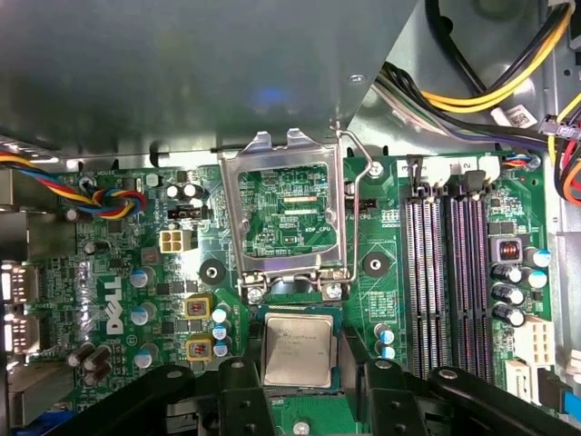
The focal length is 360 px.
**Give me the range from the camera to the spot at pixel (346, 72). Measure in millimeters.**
94 mm

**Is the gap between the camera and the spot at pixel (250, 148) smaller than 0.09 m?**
No

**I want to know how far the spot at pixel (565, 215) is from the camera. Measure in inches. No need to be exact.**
7 in

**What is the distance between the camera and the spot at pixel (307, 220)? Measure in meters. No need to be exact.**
0.17 m

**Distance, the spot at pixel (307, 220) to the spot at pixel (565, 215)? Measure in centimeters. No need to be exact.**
12 cm

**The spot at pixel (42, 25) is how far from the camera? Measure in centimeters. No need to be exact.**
7 cm

